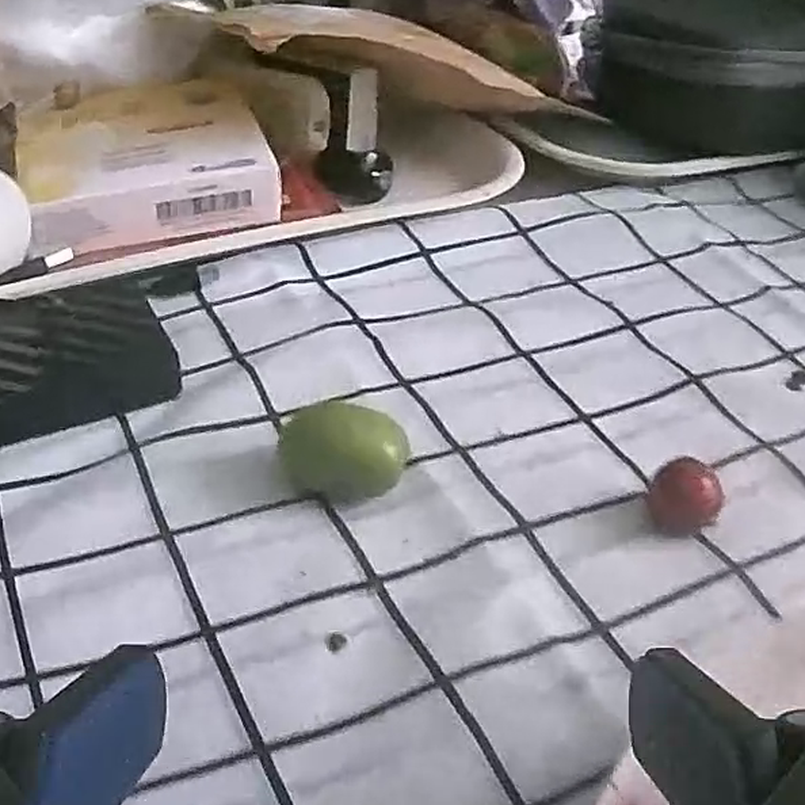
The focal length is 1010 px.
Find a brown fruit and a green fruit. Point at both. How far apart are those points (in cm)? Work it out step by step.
Brown fruit: pixel (680, 495), depth ≈ 27.6 cm
Green fruit: pixel (335, 446), depth ≈ 28.0 cm
Offset in the image plane ≈ 9.8 cm
Depth offset = 28.0 − 27.6 = 0.4 cm
Straight-line distance = √(offset in the image plane² + depth offset²) = √(9.8² + 0.4²) = 9.8 cm
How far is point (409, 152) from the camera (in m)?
0.476
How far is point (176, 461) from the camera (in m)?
0.301
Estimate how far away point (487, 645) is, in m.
0.248
